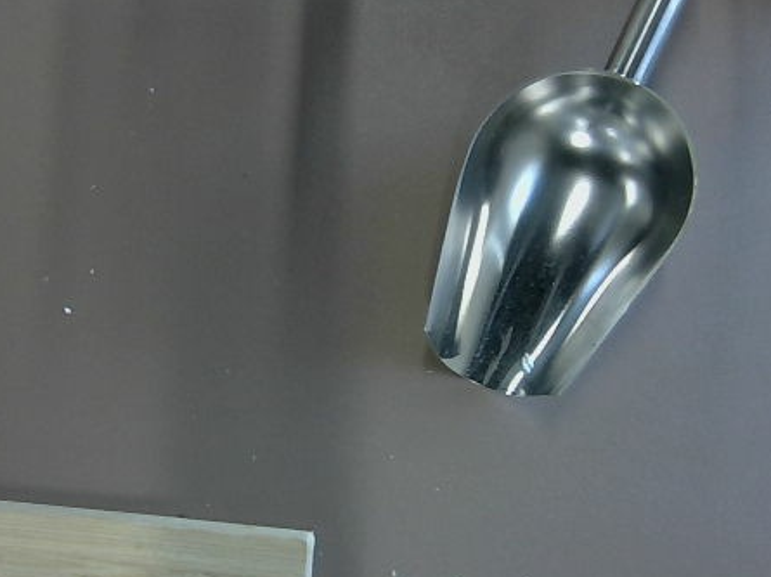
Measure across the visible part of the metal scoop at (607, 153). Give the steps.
True size ≈ 9.0 cm
Opposite edges: (516, 90), (688, 209)
Size in pixels = √((688 - 516)² + (209 - 90)²) = 209 px
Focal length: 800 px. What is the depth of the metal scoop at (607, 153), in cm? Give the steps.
Distance = focal length × true size / size in pixels = 800 × 9.0 / 209 = 34.4 cm
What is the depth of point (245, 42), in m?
0.403
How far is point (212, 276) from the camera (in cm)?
40.0
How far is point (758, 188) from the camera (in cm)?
37.9
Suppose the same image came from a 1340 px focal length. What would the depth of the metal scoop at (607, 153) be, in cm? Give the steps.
Distance = focal length × true size / size in pixels = 1340 × 9.0 / 209 = 57.7 cm
